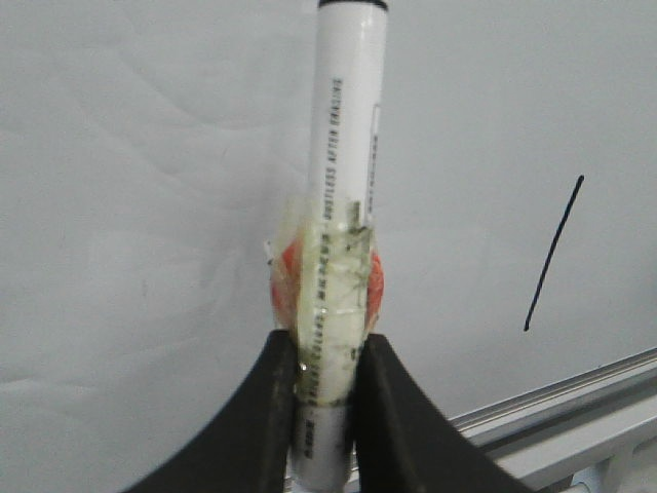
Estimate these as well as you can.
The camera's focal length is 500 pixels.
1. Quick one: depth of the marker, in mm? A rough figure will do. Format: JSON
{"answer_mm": 115}
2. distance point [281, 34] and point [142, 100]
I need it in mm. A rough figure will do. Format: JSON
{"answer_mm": 41}
